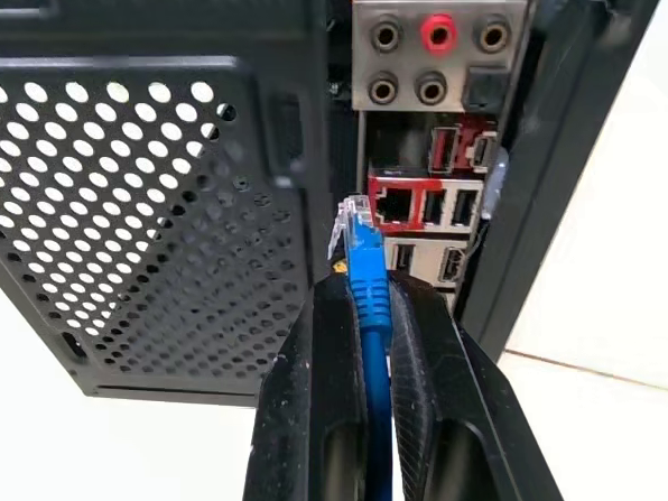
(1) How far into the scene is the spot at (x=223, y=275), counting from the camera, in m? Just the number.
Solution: 0.149
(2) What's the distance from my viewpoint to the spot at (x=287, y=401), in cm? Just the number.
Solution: 6.2
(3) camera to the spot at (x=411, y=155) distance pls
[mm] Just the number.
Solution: 124
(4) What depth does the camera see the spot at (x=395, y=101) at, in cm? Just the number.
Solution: 10.8
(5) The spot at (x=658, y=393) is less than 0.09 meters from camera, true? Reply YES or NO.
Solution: NO
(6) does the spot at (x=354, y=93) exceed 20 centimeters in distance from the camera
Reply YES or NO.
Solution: NO
